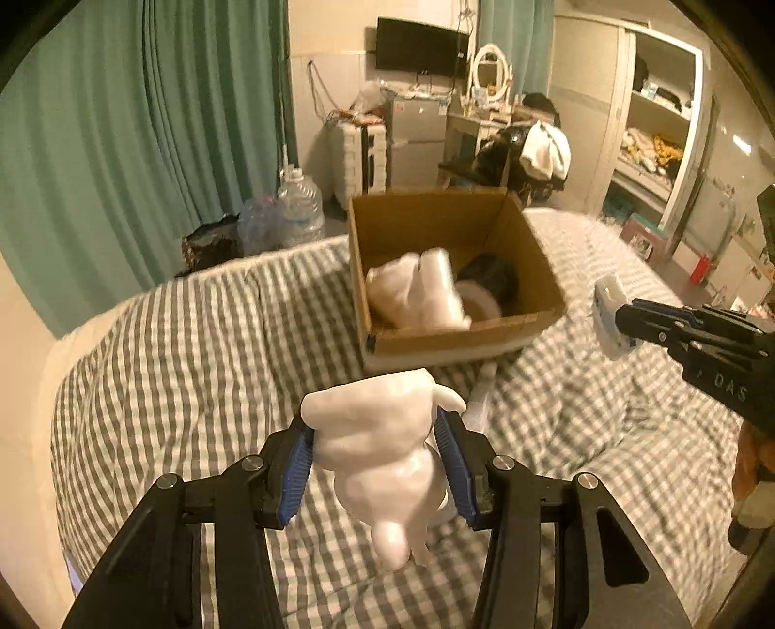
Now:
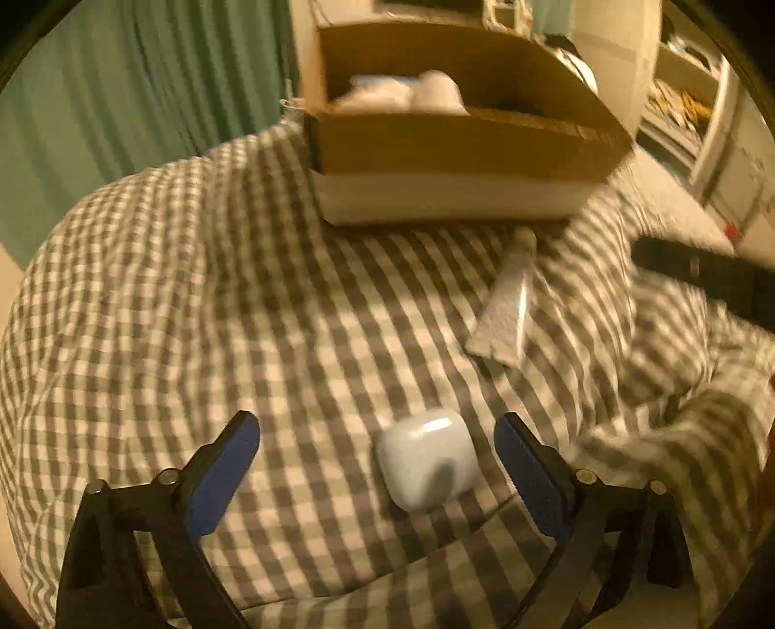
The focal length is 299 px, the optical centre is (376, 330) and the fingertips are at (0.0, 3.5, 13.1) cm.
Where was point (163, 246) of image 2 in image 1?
[244, 372]
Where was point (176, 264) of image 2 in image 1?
[260, 390]
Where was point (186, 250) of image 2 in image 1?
[264, 378]
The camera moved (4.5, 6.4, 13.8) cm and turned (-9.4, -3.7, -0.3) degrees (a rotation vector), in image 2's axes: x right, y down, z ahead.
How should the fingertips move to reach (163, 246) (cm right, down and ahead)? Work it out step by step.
Same point in image 1: (244, 372)
Lens distortion: too large to triangulate
Estimated depth ≈ 19.5 cm
Right of the camera ≈ -17.6 cm
Down from the camera ≈ -7.0 cm
Offset = (right, down, depth) - fingertips = (-17.6, -7.0, 19.5) - (0.0, 3.5, 13.1) = (-17.6, -10.5, 6.4) cm
Between the fingers? no
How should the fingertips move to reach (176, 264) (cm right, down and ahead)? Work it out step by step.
Same point in image 1: (260, 390)
Lens distortion: too large to triangulate
Estimated depth ≈ 18.9 cm
Right of the camera ≈ -15.4 cm
Down from the camera ≈ -5.1 cm
Offset = (right, down, depth) - fingertips = (-15.4, -5.1, 18.9) - (0.0, 3.5, 13.1) = (-15.4, -8.6, 5.8) cm
Between the fingers? no
